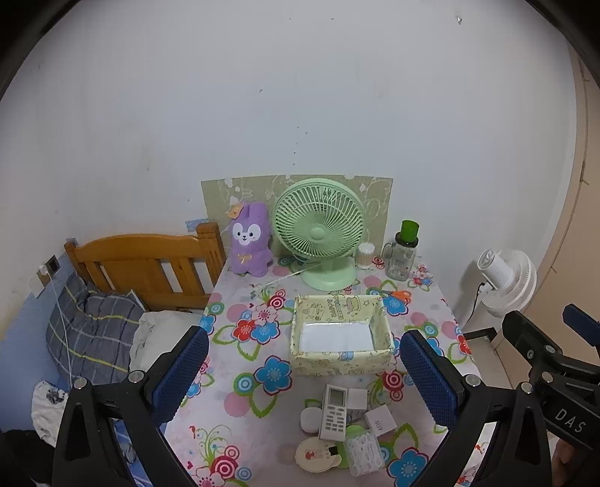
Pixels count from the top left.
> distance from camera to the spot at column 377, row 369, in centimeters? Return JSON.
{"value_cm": 42.4}
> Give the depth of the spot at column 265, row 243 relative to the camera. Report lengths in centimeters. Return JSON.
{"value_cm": 69.4}
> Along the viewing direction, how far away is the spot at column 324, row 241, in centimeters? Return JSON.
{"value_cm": 51.9}
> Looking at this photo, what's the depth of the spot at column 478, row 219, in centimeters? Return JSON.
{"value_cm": 70.5}
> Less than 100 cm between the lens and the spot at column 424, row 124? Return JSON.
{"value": true}
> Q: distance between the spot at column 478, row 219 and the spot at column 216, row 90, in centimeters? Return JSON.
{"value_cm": 101.2}
